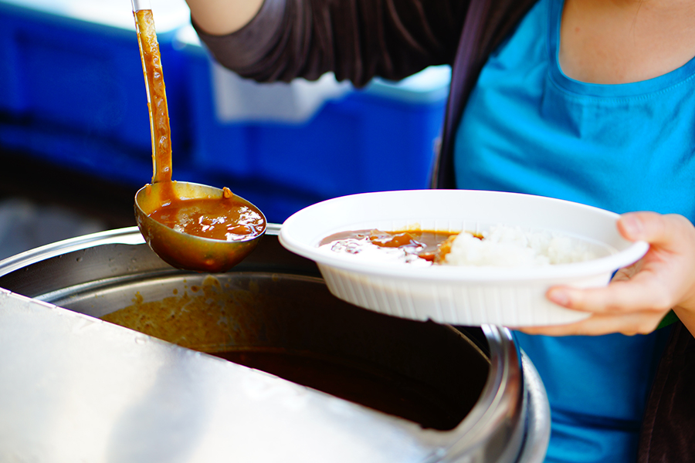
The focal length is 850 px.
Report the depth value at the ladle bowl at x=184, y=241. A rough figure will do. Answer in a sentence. The distance between the lens and the ladle bowl at x=184, y=241 is 599 mm.
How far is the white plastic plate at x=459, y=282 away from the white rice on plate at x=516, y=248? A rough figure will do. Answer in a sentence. The segment joining the white plastic plate at x=459, y=282 and the white rice on plate at x=516, y=248 has a length of 77 mm.
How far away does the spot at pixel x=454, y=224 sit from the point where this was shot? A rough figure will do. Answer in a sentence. The scene depth at the spot at pixel x=454, y=224 is 621 mm.
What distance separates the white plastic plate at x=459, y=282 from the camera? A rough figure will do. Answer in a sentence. Measured from the camera, the white plastic plate at x=459, y=282 is 483 mm away.
